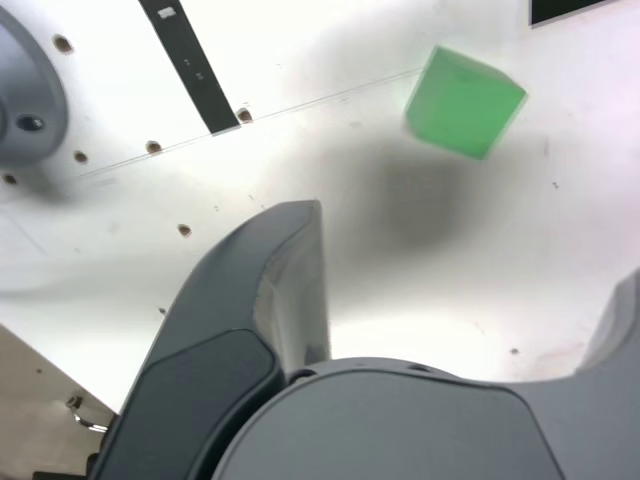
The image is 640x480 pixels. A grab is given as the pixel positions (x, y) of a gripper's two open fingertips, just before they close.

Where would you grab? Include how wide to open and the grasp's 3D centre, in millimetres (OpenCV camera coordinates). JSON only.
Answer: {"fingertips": [[404, 151], [520, 32]], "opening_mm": 83, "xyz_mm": [78, -80, 217]}

